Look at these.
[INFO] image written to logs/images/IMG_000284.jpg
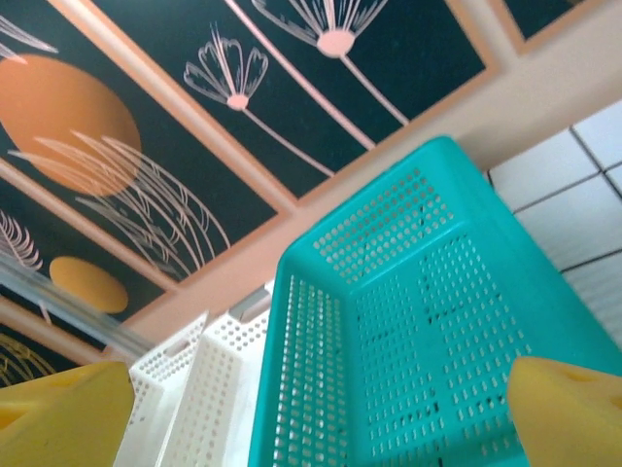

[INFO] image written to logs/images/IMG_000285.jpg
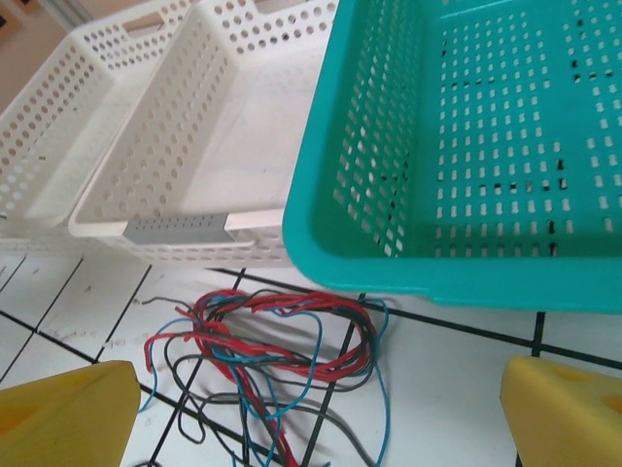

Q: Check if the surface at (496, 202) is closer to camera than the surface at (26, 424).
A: No
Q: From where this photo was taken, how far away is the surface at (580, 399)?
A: 69 millimetres
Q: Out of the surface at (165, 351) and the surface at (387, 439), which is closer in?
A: The surface at (387, 439)
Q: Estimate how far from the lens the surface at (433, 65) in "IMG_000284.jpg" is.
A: 443 millimetres
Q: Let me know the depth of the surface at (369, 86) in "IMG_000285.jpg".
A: 230 millimetres
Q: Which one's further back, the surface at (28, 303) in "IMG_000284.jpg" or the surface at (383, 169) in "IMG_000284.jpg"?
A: The surface at (28, 303) in "IMG_000284.jpg"
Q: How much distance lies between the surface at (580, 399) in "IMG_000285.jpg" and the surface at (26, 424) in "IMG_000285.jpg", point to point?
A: 96 millimetres
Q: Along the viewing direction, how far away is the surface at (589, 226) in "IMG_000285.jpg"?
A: 212 millimetres
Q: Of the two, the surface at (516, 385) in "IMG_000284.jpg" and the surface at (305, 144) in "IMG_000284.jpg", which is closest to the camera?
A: The surface at (516, 385) in "IMG_000284.jpg"
